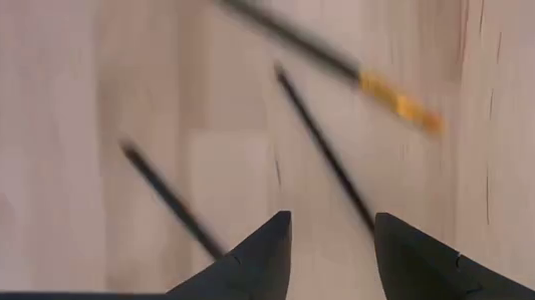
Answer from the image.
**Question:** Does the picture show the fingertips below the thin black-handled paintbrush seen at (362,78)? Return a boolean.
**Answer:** True

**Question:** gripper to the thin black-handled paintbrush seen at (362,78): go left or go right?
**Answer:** right

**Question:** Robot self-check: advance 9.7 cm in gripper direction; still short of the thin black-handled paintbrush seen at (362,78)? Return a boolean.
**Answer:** False

